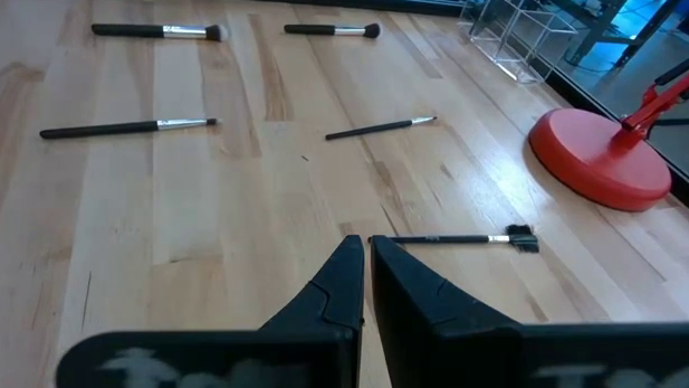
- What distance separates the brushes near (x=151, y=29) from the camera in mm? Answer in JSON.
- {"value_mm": 396}
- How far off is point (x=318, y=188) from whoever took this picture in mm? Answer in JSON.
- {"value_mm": 303}
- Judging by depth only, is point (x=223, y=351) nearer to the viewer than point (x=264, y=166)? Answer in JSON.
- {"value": true}
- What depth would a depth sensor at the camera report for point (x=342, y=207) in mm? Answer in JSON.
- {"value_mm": 296}
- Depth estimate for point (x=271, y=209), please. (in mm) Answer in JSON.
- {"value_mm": 278}
